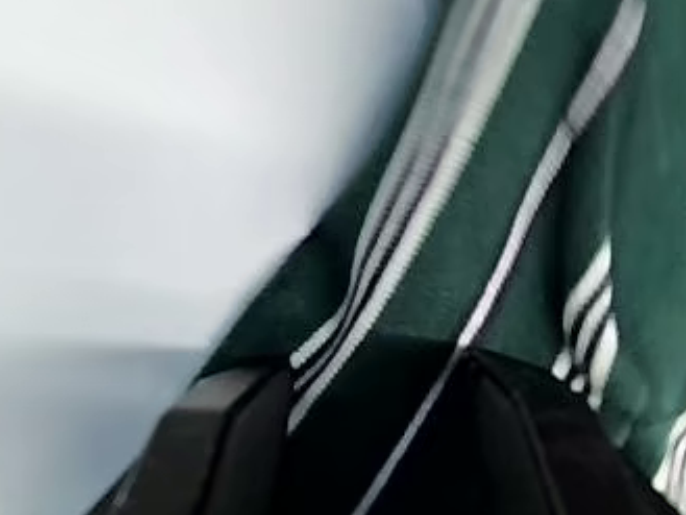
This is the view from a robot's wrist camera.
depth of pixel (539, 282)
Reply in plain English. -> In camera coordinates, pixel (539, 282) has a depth of 10.1 cm.
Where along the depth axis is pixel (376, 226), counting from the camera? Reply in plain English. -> Measured from the camera, pixel (376, 226) is 9.7 cm away.
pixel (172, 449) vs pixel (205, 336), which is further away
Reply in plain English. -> Comparing pixel (205, 336) and pixel (172, 449), the more distant object is pixel (205, 336).
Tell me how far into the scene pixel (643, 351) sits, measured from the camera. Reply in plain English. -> The camera sees pixel (643, 351) at a depth of 10.0 cm.
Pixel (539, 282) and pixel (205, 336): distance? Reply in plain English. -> As the crow flies, pixel (539, 282) to pixel (205, 336) is 5.4 cm.
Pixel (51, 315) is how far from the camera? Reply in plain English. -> Pixel (51, 315) lies at roughly 9.5 cm from the camera.
